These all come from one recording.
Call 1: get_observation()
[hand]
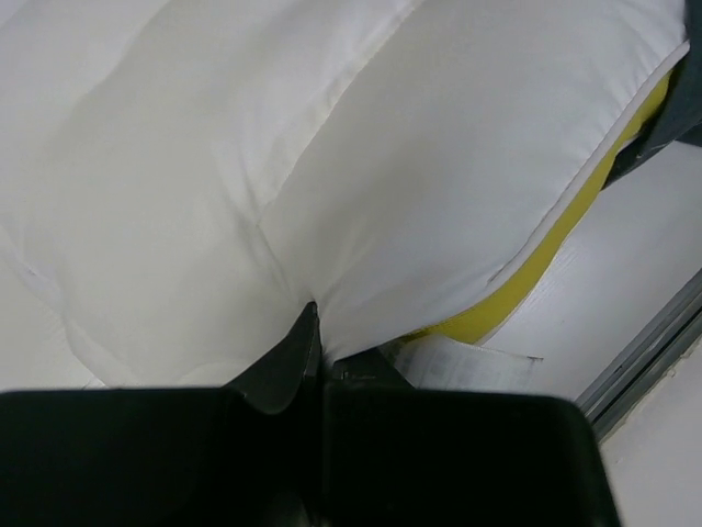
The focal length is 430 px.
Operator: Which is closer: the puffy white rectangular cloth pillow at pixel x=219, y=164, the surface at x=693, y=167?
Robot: The puffy white rectangular cloth pillow at pixel x=219, y=164.
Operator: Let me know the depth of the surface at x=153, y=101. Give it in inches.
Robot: Approximately 12.7 inches.
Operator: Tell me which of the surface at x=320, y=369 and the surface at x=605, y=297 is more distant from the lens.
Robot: The surface at x=605, y=297.
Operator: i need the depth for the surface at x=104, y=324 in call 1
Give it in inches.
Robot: Approximately 12.9 inches.
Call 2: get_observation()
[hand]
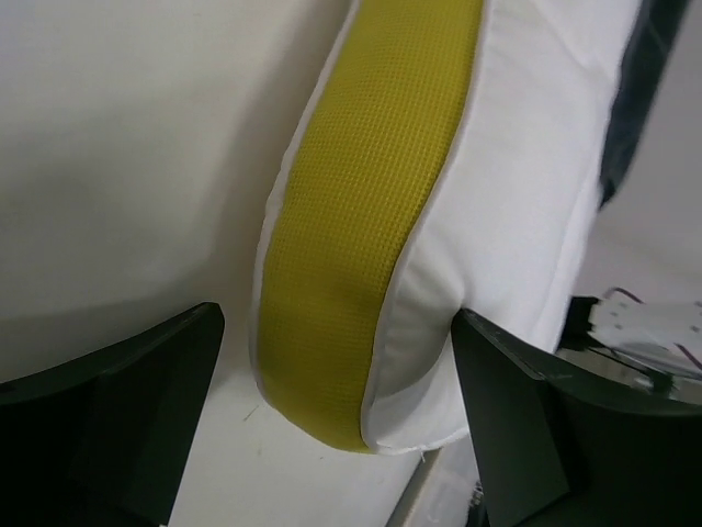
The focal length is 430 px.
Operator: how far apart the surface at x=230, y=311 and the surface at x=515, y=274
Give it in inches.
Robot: Approximately 4.4 inches.
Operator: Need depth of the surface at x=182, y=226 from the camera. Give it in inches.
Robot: Approximately 5.1 inches.
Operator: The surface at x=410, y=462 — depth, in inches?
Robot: Approximately 17.4 inches.
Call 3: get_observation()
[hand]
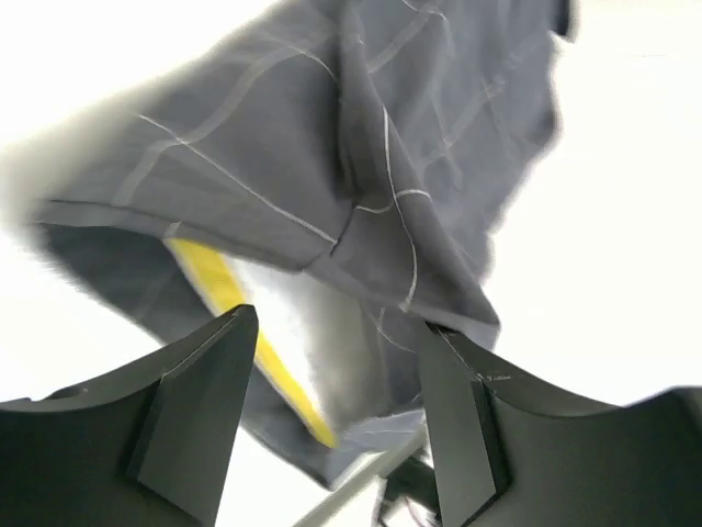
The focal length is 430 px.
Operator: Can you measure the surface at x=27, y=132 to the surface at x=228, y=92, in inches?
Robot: Approximately 3.5 inches.
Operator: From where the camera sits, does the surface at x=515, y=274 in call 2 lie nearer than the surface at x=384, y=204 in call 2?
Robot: No.
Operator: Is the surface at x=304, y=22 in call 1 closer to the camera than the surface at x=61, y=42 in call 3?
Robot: No.
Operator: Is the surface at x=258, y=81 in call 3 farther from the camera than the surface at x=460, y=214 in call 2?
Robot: Yes.
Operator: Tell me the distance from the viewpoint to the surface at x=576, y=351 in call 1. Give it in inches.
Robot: Approximately 14.9 inches.
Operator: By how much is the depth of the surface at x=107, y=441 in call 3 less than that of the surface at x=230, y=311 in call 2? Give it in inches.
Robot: 3.8 inches.
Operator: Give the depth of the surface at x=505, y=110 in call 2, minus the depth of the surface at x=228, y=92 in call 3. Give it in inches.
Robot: -1.7 inches.
